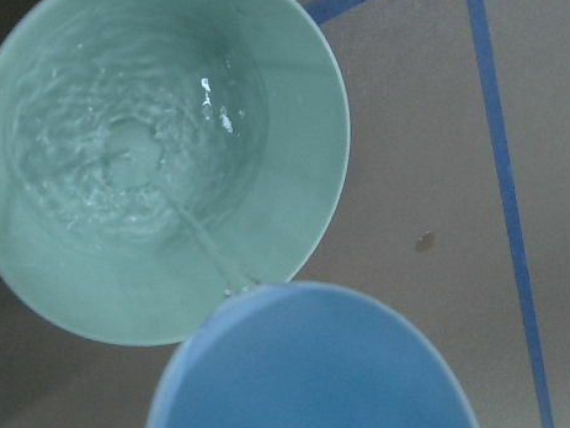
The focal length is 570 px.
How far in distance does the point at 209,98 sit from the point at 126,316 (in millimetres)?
84

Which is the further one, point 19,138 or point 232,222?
point 232,222

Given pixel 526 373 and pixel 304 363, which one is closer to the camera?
pixel 304 363

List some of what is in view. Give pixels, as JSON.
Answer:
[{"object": "cup", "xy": [314, 396]}]

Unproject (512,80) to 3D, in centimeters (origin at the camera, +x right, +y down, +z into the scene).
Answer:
(11.5, -6.8, 29.2)

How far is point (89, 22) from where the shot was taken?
0.175m

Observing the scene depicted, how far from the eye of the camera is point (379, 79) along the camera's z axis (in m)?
0.251

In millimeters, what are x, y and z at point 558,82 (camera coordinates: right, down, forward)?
(146, -70, 308)

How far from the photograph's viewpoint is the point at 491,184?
31.0 cm

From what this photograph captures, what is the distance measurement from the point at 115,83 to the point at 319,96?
71 mm

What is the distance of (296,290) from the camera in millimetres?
162

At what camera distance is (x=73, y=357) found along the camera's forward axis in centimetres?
22.3

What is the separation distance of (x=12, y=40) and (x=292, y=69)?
0.092 m

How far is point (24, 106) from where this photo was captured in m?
0.176

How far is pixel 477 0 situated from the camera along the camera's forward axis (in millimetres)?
263

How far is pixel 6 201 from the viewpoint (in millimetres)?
170

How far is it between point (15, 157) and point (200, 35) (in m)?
0.075

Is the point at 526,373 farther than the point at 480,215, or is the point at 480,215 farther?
the point at 526,373
